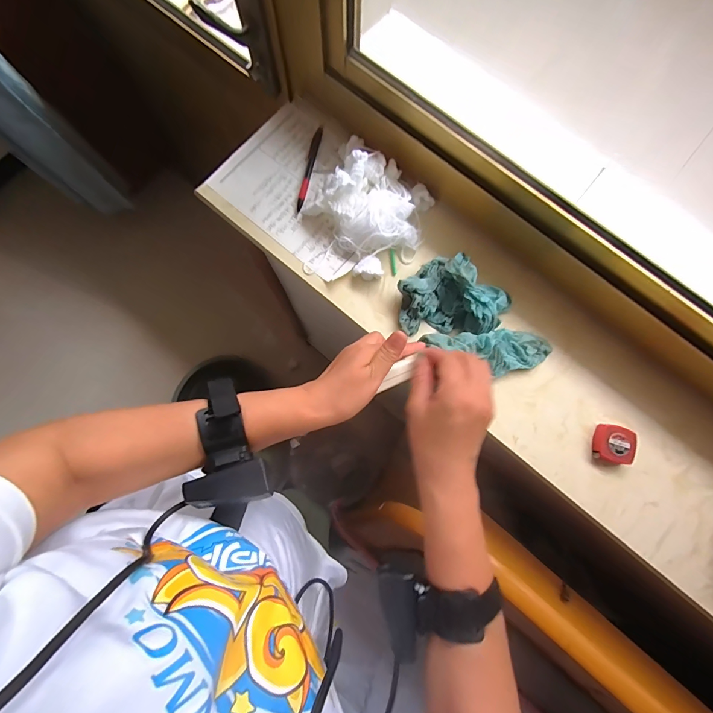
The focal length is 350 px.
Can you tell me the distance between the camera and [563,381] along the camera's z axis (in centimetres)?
48.8

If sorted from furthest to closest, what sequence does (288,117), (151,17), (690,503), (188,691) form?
(151,17) > (288,117) > (690,503) > (188,691)

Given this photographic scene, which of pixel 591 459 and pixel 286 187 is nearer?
pixel 591 459

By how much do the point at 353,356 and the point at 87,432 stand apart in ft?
0.73

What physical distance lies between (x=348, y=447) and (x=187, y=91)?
1445 millimetres

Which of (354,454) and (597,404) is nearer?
(597,404)

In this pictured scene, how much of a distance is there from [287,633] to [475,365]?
25.2 cm

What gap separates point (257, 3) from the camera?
0.47 meters

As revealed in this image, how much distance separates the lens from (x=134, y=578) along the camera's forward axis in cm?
19.6

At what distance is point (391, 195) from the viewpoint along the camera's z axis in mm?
486

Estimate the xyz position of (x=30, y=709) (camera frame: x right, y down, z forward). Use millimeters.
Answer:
(-118, 128, 128)

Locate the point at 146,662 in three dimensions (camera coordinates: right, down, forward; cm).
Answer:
(-9.4, 13.8, 15.9)

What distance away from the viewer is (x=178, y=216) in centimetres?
159.0

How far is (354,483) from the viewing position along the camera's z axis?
4.258 feet

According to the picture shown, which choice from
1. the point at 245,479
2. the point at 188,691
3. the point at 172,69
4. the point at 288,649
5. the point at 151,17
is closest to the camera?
the point at 188,691

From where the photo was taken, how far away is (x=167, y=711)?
0.523 ft

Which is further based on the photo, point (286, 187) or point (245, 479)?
point (286, 187)

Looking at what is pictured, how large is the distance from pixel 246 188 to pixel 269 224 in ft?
0.22

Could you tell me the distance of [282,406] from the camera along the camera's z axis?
0.32 metres

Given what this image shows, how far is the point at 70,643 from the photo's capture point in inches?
5.93

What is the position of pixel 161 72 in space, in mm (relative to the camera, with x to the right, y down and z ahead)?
(-678, -991, 1236)

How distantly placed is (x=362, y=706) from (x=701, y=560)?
2.550 feet

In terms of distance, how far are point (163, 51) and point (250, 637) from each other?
1670 mm
